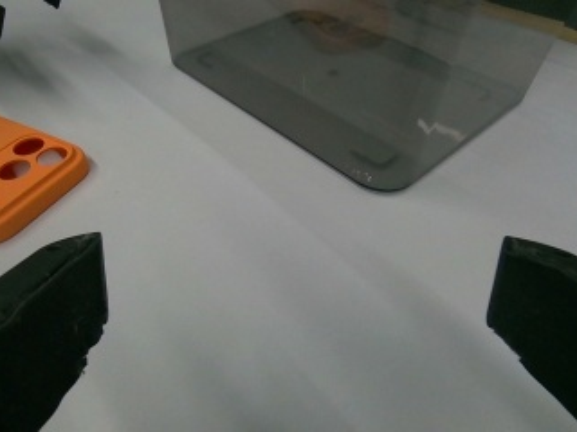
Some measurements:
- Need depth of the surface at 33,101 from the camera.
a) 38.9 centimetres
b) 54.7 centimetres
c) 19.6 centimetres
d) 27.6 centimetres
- d
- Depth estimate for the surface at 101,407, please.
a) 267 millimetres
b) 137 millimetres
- b
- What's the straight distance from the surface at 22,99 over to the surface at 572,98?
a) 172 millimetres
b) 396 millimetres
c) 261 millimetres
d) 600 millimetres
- b
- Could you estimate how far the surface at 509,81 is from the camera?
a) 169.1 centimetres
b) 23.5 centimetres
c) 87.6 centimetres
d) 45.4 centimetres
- b
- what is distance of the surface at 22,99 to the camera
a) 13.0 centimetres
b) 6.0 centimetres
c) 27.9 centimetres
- c
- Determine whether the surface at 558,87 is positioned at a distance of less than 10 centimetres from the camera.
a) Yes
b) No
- b
